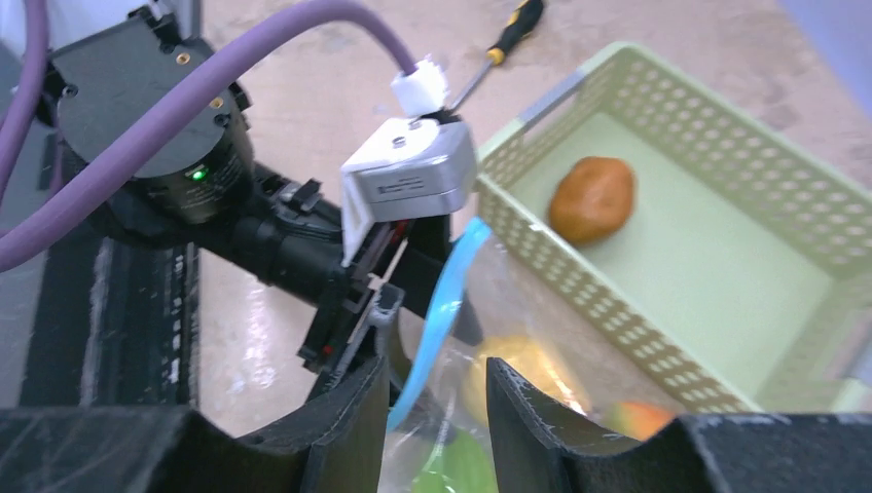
[request] would the green basket @ (722, 290) travel farther from the camera or closer to it on its way to the blue strip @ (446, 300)?
[reply] Closer
[request] Answer right or left: where is the green basket @ (722, 290) relative to the blue strip in the photo?
[reply] Right
